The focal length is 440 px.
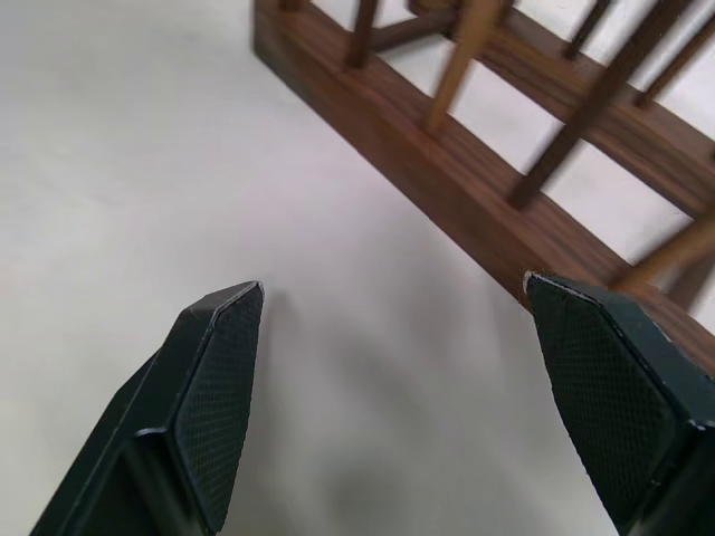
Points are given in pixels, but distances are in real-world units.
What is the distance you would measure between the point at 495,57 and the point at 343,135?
92mm

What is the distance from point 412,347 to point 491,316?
2.7cm

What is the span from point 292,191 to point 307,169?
0.012 m

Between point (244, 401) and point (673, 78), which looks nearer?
point (244, 401)

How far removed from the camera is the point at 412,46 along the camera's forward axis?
0.201 m

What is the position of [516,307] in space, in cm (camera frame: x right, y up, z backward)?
(4.9, -1.2, -13.0)

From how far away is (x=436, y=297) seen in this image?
0.413 ft

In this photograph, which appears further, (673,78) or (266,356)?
(673,78)

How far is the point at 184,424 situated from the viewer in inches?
2.36

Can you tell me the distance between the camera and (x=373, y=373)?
108mm

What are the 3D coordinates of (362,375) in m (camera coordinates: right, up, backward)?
(0.003, -0.026, -0.108)

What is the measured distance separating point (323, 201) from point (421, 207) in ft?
0.105

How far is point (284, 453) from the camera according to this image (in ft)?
0.308

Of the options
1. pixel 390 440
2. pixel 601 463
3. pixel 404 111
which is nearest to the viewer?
pixel 601 463

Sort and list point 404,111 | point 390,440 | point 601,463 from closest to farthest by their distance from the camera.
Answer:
point 601,463 → point 390,440 → point 404,111

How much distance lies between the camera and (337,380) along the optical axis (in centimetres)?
10.6

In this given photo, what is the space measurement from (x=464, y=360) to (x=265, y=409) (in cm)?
5.2

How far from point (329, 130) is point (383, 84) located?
0.024 metres

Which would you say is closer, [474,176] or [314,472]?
[314,472]

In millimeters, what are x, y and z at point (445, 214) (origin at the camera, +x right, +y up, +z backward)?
(29, 16, -138)

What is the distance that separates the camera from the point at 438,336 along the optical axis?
118 mm

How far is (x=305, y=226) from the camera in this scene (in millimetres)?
131

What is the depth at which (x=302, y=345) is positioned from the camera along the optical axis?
0.357ft
